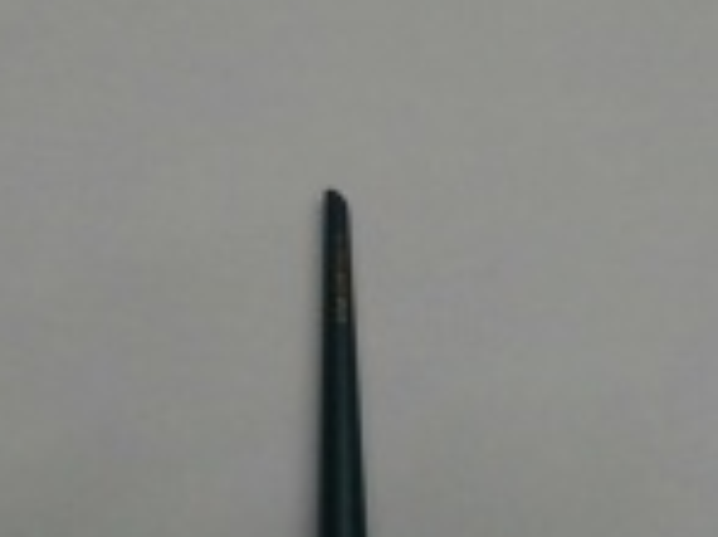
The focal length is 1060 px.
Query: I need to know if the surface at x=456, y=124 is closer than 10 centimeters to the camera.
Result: No.
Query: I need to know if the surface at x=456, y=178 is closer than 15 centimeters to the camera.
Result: No.
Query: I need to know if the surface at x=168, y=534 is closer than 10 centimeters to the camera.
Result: No.
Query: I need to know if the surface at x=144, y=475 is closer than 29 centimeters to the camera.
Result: Yes.
